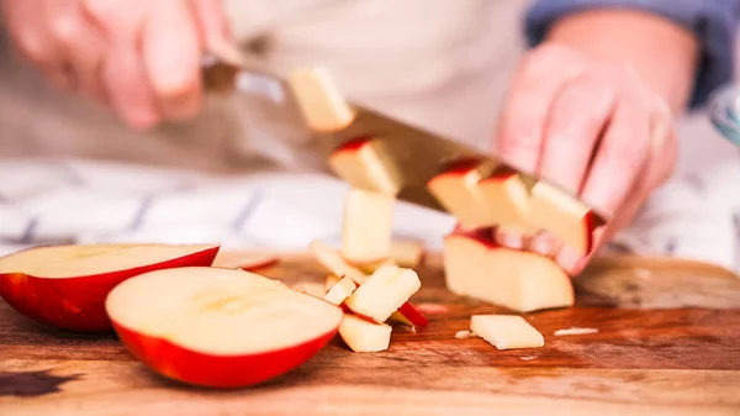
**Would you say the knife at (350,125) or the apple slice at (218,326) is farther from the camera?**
the knife

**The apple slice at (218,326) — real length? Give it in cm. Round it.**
7 cm

